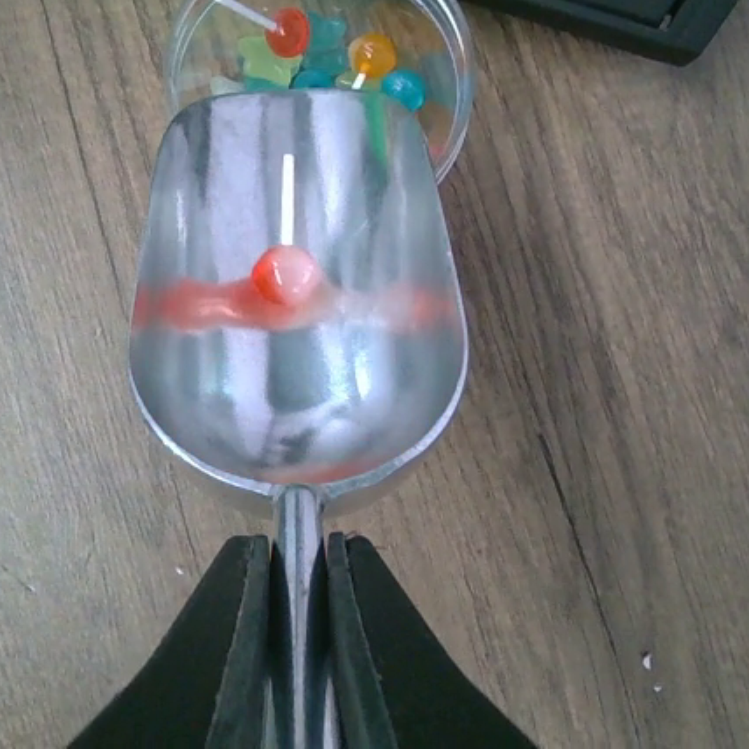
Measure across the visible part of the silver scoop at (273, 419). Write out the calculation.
Actual size ≈ 4.9 cm
Opposite edges: (147, 419), (448, 419)
Size in the image = 448 − 147 = 301 px
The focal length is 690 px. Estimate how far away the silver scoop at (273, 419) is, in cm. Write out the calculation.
Depth = focal length × actual size ÷ size in the image = 690 × 4.9 ÷ 301 = 11.2 cm
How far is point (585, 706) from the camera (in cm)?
22.3
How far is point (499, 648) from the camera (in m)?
0.225
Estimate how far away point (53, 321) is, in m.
0.232
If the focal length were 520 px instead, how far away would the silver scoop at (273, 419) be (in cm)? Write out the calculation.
Depth = focal length × actual size ÷ size in the image = 520 × 4.9 ÷ 301 = 8.5 cm
